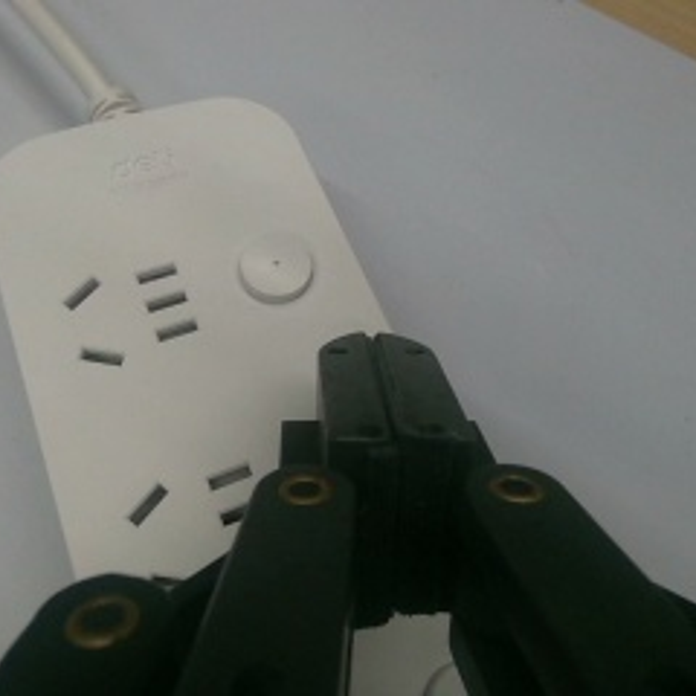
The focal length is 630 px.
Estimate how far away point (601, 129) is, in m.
0.190
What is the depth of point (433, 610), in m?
0.078
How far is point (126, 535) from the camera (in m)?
0.100
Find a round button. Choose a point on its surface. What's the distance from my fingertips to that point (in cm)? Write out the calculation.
Where the fingertips would meet: pixel (350, 384), depth: about 11.2 cm
Round button: pixel (276, 271), depth: about 12.0 cm
Ahead = object depth - fingertip depth = 12.0 - 11.2 = 0.8 cm
Right of the fingertips: about -1.3 cm
Down from the fingertips: about -2.1 cm
Total distance = sqrt(ahead^2 + right^2 + down^2) = sqrt(0.8^2 + (-1.3)^2 + (-2.1)^2) = 2.6 cm
